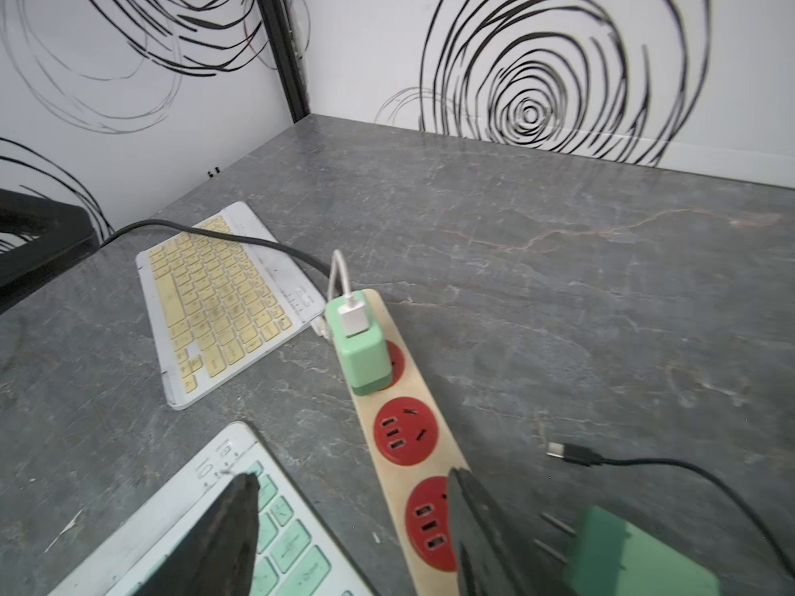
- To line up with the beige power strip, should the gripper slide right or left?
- Right
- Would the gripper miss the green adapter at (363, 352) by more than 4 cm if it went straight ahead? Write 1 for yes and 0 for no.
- 0
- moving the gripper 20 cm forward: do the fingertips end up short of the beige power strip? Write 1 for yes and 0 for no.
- 0
